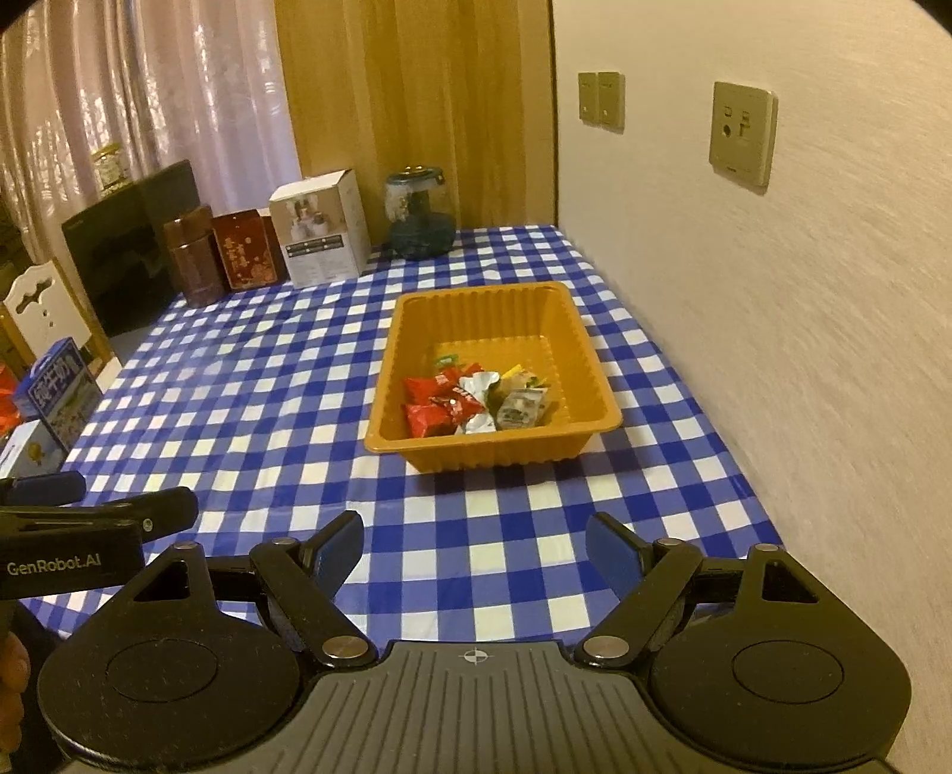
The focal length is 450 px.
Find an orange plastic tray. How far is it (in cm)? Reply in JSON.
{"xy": [497, 326], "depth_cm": 56.6}
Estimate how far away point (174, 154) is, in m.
1.270
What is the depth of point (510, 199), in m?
0.843
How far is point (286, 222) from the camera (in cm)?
67.8
